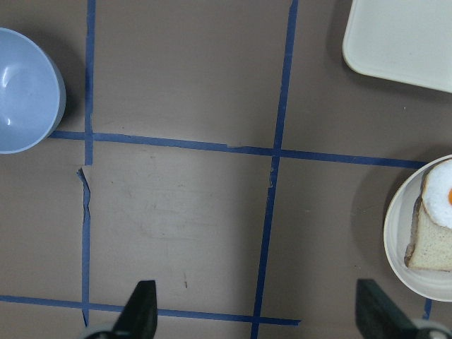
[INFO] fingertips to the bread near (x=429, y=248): 0.367 m
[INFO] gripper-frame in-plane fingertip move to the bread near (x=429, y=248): 0.247 m right / 0.074 m down
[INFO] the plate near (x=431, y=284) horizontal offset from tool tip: 0.260 m right
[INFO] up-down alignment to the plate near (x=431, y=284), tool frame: 0.127 m down
